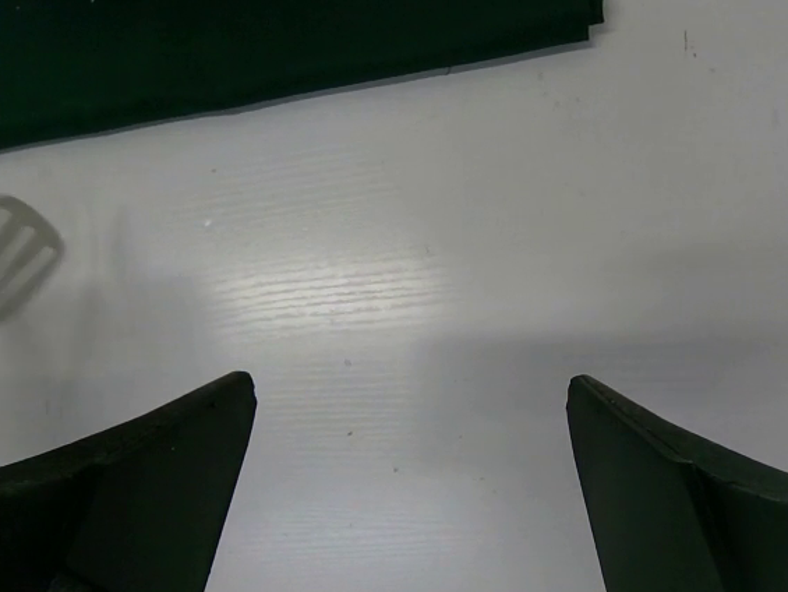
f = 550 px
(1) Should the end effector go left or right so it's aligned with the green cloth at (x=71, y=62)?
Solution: Left.
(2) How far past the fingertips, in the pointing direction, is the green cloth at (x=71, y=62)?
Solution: 21.5 cm.
